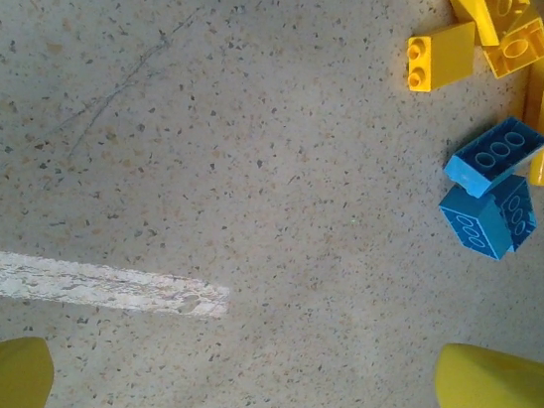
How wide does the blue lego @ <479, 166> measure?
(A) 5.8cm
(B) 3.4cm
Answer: (B) 3.4cm
